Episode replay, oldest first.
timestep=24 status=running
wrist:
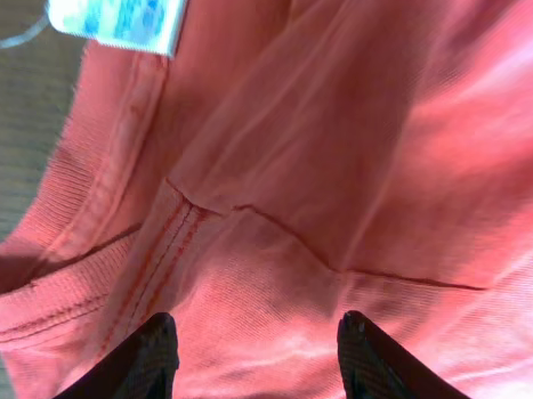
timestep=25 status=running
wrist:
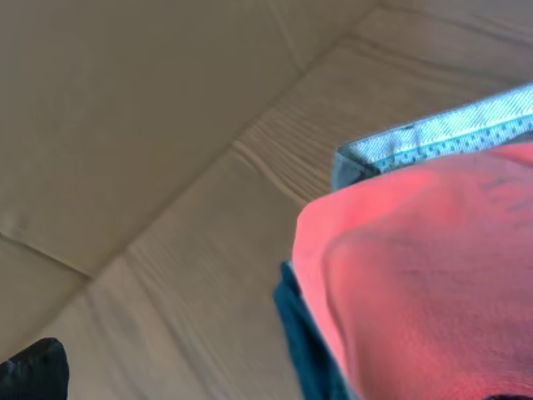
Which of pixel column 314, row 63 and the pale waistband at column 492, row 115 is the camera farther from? Comparing pixel column 314, row 63 with the pale waistband at column 492, row 115, the object at greater depth is pixel column 314, row 63.
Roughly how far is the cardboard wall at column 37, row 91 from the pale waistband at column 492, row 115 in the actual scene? distance from the cardboard wall at column 37, row 91 to the pale waistband at column 492, row 115 is roughly 37.3 centimetres
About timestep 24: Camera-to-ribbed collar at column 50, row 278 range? The image puts the ribbed collar at column 50, row 278 at a depth of 10.8 centimetres.
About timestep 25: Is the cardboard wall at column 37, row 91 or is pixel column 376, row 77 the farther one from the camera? When the cardboard wall at column 37, row 91 and pixel column 376, row 77 are compared by camera distance, the farther is pixel column 376, row 77.
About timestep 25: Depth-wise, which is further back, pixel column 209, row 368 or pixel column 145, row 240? Between pixel column 209, row 368 and pixel column 145, row 240, the object deeper in the scene is pixel column 145, row 240.
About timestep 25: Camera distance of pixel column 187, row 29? In camera coordinates, pixel column 187, row 29 has a depth of 42.7 centimetres.
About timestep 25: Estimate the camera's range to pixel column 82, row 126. The image puts pixel column 82, row 126 at a depth of 41.4 centimetres.
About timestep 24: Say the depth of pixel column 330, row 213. The z-distance from the camera to pixel column 330, row 213 is 11.3 centimetres.
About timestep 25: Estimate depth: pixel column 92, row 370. Measured from the camera, pixel column 92, row 370 is 45.1 centimetres away.
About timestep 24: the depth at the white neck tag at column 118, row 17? From the lens, the white neck tag at column 118, row 17 is about 9.8 centimetres away.
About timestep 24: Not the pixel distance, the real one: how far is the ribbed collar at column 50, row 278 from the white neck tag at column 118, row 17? The Euclidean distance from the ribbed collar at column 50, row 278 to the white neck tag at column 118, row 17 measures 7.7 centimetres.
